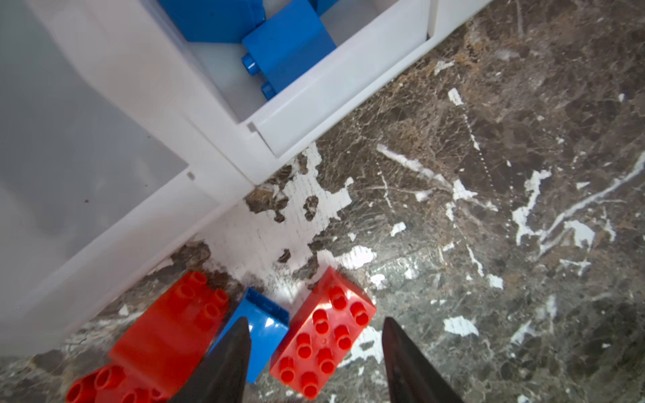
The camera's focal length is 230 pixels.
[request] Where along the depth axis is the surface at 504,189, counting from the camera, in centimeters? Number only.
[reply] 15.2
[request] Where along the depth axis is the surface at 527,47, counting from the camera, in centimeters? Number only.
[reply] 14.4
[request] Where along the depth axis is the surface at 395,309, counting from the camera, in centimeters? Number only.
[reply] 15.2
[request] Where along the depth axis is the surface at 98,310, counting from the camera, in centimeters? Number only.
[reply] 10.4
[request] Where along the depth axis is the surface at 331,219, counting from the camera, in centimeters? Number only.
[reply] 14.3
